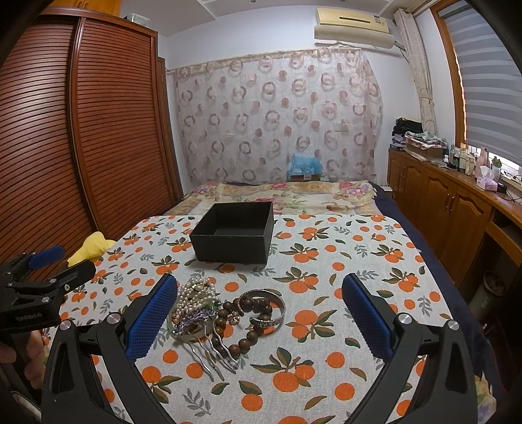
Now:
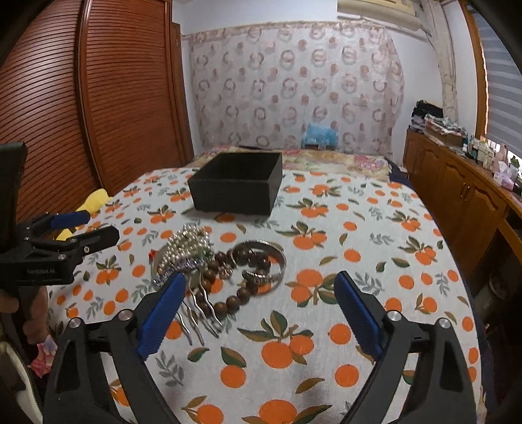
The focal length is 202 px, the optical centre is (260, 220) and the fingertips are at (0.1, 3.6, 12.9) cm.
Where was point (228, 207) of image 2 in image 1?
[228, 259]
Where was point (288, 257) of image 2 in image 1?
[286, 301]
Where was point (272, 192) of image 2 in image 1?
[267, 242]
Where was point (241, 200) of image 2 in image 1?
[240, 252]
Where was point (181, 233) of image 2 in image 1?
[189, 286]
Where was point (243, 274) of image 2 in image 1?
[250, 320]
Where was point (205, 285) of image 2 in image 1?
[218, 331]
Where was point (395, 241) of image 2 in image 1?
[380, 275]
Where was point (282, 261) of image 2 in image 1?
[281, 306]
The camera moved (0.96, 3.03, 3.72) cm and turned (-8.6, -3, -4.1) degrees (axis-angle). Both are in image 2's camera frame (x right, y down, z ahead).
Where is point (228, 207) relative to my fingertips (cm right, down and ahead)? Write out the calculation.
In image 1: (228, 259)
Lens distortion: small
With the camera's turn undone = (228, 259) rotated by (8.6, 3, 4.1) degrees = (238, 226)
Disparity in y = 226 - 207 = 19 px
Pixels from centre = 226 - 220 = 6 px
Depth = (focal length × move down - pixels from centre × move ahead) / disparity = (202 × 3.03 - 6 × 3.72) / 19 = (612.06 - 22.32) / 19 = 589.74 / 19 = 31.0 cm
Right of the camera = (x - centre x) × depth / focal length = (228 - 260) × 31.0 / 202 = -4.9 cm
Down from the camera = (y - centre y) × depth / focal length = (207 - 220) × 31.0 / 202 = -2.0 cm
Offset = (right, down, depth) - fingertips = (-4.9, -2.0, 31.0) - (0.1, 3.6, 12.9) = (-5.0, -5.6, 18.1) cm
If I closed now, would that point be between the fingertips? no
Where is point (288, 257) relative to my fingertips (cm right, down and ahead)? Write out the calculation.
In image 1: (286, 301)
Lens distortion: too large to triangulate
Depth ≈ 23.1 cm
Right of the camera = (x - centre x) × depth / focal length = (288 - 260) × 23.1 / 202 = 3.2 cm
Down from the camera = (y - centre y) × depth / focal length = (257 - 220) × 23.1 / 202 = 4.2 cm
Offset = (right, down, depth) - fingertips = (3.2, 4.2, 23.1) - (0.1, 3.6, 12.9) = (3.1, 0.6, 10.2) cm
If I closed now, would that point be between the fingertips? no
